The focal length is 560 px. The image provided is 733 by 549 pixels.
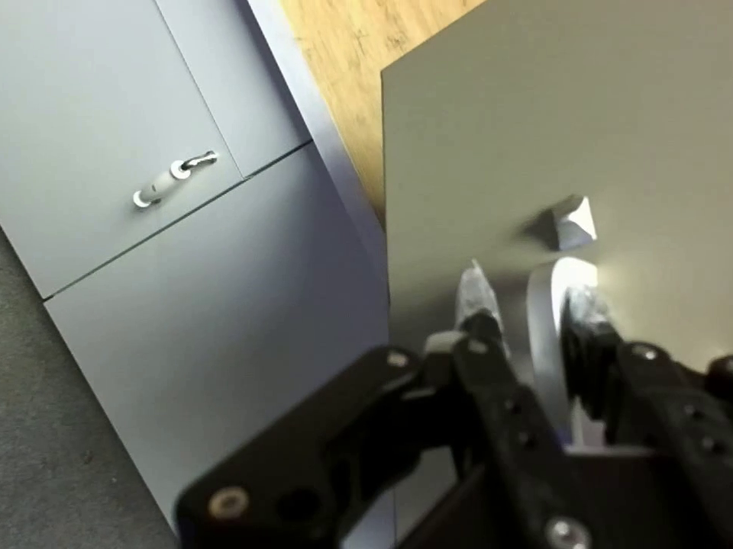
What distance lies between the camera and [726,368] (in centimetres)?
11.2

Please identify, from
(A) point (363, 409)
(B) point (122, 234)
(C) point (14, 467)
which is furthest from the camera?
(C) point (14, 467)

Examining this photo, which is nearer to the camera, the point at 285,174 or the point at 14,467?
the point at 285,174

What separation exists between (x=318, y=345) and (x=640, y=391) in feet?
1.549

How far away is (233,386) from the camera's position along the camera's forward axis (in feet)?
2.213

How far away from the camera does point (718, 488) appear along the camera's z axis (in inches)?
2.88

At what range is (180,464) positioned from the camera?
83.4 centimetres

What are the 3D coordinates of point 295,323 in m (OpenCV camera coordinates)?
(-0.069, 0.049, 0.564)

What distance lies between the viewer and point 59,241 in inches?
30.39

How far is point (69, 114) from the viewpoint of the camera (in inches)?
25.46

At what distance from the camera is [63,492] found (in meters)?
1.005

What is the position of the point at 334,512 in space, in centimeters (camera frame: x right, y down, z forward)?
(-0.5, 3.7, 8.7)

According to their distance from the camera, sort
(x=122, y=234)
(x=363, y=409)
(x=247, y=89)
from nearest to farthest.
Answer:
(x=363, y=409) < (x=247, y=89) < (x=122, y=234)

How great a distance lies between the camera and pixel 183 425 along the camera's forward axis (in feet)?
2.563

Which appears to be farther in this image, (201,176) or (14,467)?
(14,467)

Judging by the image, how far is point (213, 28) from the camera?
494 mm

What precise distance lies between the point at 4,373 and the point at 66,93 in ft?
1.855

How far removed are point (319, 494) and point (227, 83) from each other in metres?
0.480

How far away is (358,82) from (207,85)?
0.486ft

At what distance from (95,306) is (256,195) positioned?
0.386 m

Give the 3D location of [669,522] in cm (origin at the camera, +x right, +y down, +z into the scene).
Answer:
(4.4, 3.6, 7.8)

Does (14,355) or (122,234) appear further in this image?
(14,355)

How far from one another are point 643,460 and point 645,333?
0.275 ft
